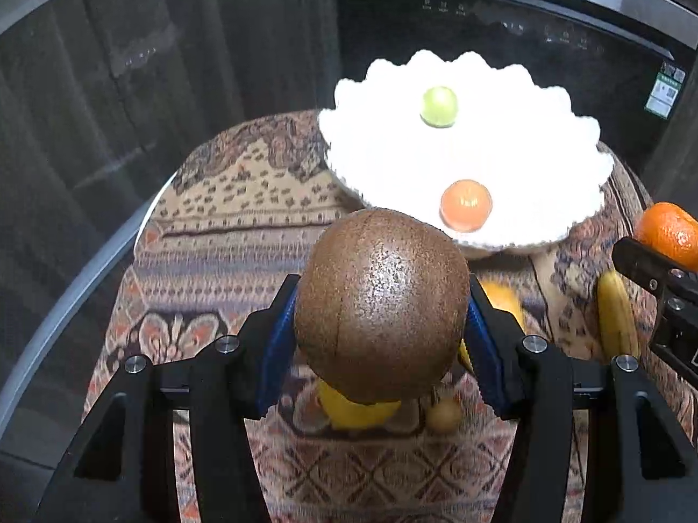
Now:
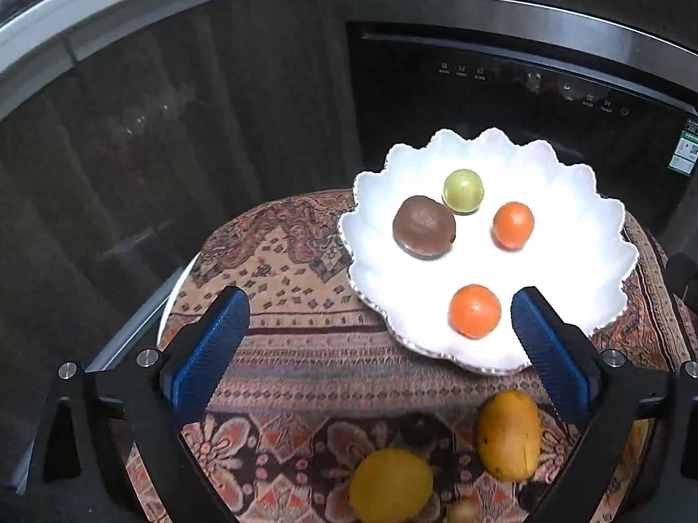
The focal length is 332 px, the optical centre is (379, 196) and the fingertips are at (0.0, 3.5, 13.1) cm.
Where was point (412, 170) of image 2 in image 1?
[392, 84]
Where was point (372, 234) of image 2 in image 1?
[352, 134]
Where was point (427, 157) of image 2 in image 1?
[406, 73]
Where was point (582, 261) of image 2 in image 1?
[558, 171]
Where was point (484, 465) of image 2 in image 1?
[467, 365]
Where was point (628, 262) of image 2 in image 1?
[604, 169]
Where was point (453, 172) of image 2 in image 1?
[430, 88]
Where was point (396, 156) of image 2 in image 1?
[376, 69]
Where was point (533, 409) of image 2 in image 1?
[517, 299]
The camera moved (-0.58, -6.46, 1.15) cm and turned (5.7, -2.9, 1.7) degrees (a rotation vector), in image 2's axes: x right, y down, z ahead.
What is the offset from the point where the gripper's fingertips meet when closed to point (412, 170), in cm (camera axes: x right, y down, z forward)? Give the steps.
In image 1: (392, 84)
Lens distortion: too large to triangulate
Depth by eye ≈ 37.5 cm
Right of the camera = (x − centre x) × depth ÷ focal length = (412 − 379) × 37.5 ÷ 332 = 3.7 cm
Down from the camera = (y − centre y) × depth ÷ focal length = (170 − 196) × 37.5 ÷ 332 = -2.9 cm
Offset = (right, down, depth) − fingertips = (3.7, -2.9, 37.5) − (0.0, 3.5, 13.1) = (3.7, -6.4, 24.4) cm
Would the fingertips close on that exact spot? no
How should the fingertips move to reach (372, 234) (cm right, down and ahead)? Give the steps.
In image 1: (352, 134)
Lens distortion: small
Without the rotation = (352, 134) rotated by (-5.7, 2.9, -1.7) degrees = (368, 168)
Disparity in y = 168 − 234 = -66 px
Pixels from centre = 168 − 196 = -28 px
Depth = (focal length × move down − pixels from centre × move ahead) ÷ disparity = (332 × (-6.46) − (-28) × 1.15) ÷ (-66) = (-2144.72 − (-32.2)) ÷ (-66) = -2112.52 ÷ (-66) = 32.0 cm
Right of the camera = (x − centre x) × depth ÷ focal length = (372 − 379) × 32.0 ÷ 332 = -0.7 cm
Down from the camera = (y − centre y) × depth ÷ focal length = (234 − 196) × 32.0 ÷ 332 = 3.7 cm
Offset = (right, down, depth) − fingertips = (-0.7, 3.7, 32.0) − (0.0, 3.5, 13.1) = (-0.7, 0.2, 18.9) cm
Would the fingertips close on that exact spot? no
